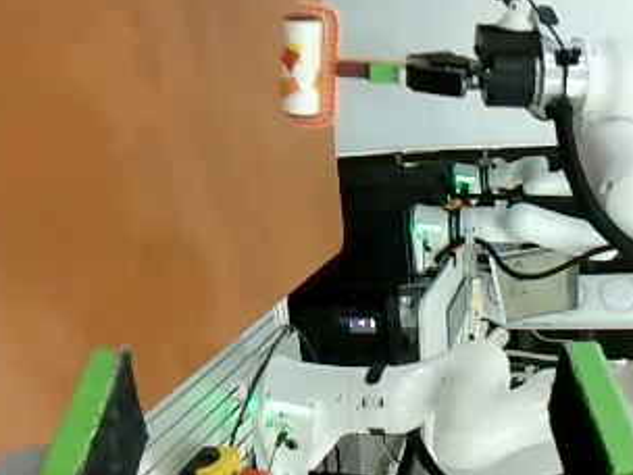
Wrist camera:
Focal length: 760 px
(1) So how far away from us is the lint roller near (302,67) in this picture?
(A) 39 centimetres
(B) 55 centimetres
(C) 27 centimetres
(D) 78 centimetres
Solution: D
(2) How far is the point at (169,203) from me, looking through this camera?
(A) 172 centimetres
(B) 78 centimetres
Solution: B
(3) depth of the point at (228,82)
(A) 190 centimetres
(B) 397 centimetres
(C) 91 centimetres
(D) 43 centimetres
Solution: C
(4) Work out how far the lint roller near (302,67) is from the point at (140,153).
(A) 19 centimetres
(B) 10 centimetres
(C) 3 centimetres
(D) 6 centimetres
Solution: A
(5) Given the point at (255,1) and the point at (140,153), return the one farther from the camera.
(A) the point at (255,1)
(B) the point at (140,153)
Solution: A
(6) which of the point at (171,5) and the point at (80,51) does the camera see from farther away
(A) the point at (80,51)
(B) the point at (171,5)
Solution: B
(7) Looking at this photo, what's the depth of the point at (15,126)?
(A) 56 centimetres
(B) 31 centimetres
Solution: A
